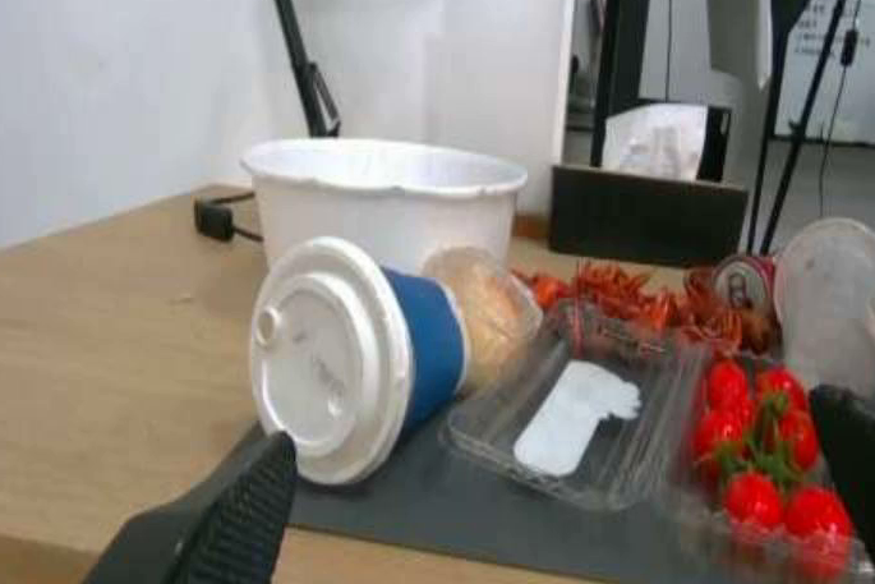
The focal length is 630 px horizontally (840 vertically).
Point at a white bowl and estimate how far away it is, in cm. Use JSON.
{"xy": [381, 198], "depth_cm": 39.8}
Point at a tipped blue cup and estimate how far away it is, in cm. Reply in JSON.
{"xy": [363, 350], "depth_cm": 27.0}
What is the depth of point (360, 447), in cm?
28.1
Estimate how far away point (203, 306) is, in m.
0.481
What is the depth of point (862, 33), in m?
2.289
